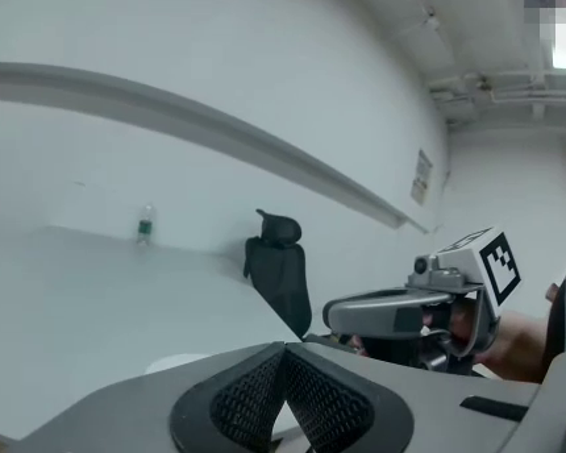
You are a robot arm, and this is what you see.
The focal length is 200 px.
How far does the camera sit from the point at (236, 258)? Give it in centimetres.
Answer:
116.6
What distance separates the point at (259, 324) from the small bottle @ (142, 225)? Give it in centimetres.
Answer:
77.6
